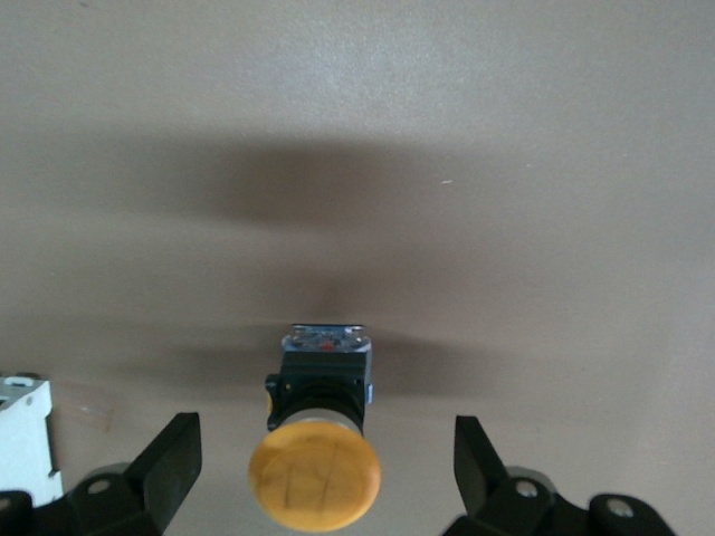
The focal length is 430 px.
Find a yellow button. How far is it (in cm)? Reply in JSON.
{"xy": [314, 469], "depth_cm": 12.0}
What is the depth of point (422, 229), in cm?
18.2
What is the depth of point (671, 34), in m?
0.163
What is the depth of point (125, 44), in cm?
15.7
